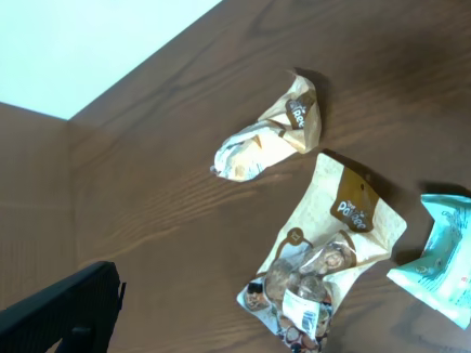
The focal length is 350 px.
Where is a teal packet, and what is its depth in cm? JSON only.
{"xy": [452, 250], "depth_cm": 33.3}
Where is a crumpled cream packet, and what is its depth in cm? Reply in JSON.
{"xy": [267, 136], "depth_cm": 45.8}
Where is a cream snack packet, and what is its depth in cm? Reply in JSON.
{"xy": [331, 245], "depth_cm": 39.5}
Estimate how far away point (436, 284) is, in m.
0.332
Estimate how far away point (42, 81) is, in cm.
68.5
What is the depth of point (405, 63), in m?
0.431
